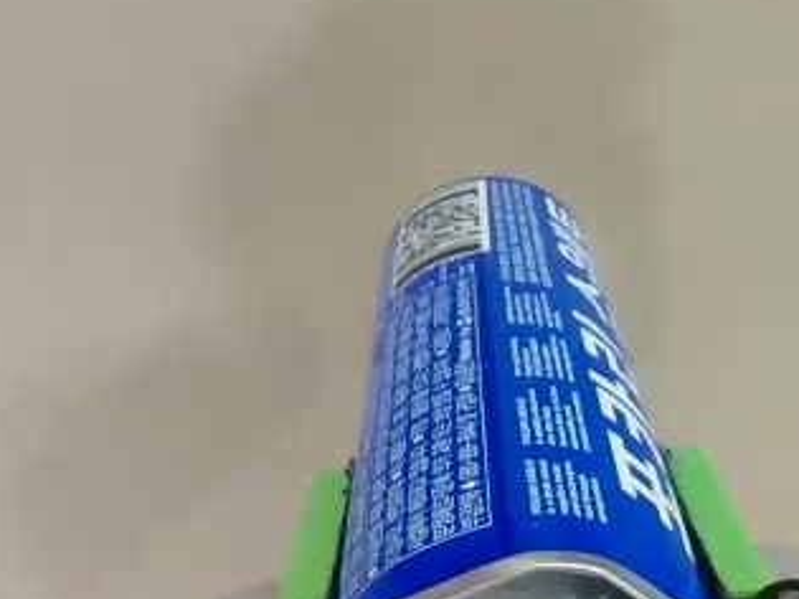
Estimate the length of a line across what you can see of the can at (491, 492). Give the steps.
Real size ~ 4.4 cm
Endpoints: (353, 492), (673, 492)
Size in pixels = 673 - 353 = 320 px
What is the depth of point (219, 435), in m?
0.31
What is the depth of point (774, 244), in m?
0.32
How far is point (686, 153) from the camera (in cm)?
30.5
